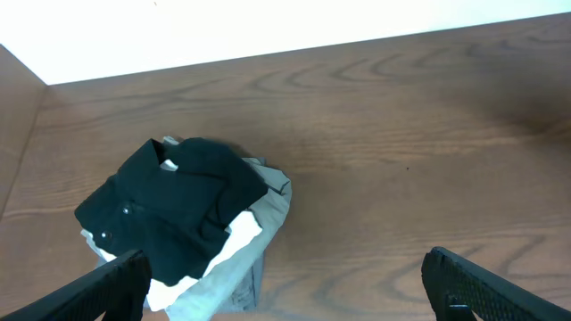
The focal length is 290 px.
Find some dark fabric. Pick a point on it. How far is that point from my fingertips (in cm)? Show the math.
Where the fingertips would meet: pixel (284, 263), depth ~ 9.5 cm
Dark fabric: pixel (159, 210), depth ~ 40.0 cm
Ahead = object depth - fingertip depth = 40.0 - 9.5 = 30.5 cm
Right of the fingertips ~ -17.7 cm
Down from the fingertips ~ 3.6 cm
Distance = sqrt(ahead**2 + right**2 + down**2) = sqrt(30.5**2 + (-17.7)**2 + 3.6**2) = 35.4 cm
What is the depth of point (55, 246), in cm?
53.2
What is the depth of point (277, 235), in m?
0.521
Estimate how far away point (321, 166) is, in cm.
57.9
